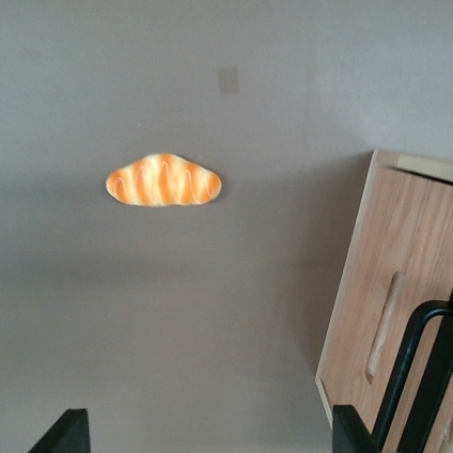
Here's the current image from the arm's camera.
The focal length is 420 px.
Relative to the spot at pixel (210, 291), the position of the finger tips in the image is lower.
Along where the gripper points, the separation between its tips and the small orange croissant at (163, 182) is 34.1 cm.
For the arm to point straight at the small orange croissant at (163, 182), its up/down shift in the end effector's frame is 9.0 cm up.
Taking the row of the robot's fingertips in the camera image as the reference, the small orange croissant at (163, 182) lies above it.
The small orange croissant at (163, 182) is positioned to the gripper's left.
